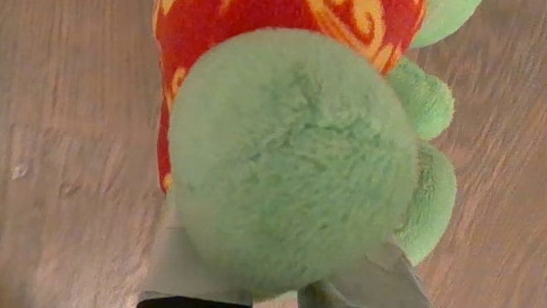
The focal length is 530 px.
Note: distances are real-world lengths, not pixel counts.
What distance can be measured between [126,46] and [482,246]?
466mm

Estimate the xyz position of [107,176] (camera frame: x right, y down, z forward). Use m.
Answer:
(-0.166, 0.022, 0.518)

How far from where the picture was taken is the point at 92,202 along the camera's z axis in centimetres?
52.1

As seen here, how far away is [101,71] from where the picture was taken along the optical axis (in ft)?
1.612

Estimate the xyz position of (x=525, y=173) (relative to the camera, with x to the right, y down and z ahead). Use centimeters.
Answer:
(28.6, 2.3, 64.4)

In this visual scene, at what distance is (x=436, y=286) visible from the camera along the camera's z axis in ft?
2.141

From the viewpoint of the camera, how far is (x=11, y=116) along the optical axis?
48.0 cm

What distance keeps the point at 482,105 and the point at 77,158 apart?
0.433 meters

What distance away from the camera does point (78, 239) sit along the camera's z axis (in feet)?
1.728

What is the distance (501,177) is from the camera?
0.638 m

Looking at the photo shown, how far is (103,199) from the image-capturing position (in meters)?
0.523

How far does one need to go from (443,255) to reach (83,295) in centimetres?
41.0

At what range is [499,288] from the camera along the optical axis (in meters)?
0.677
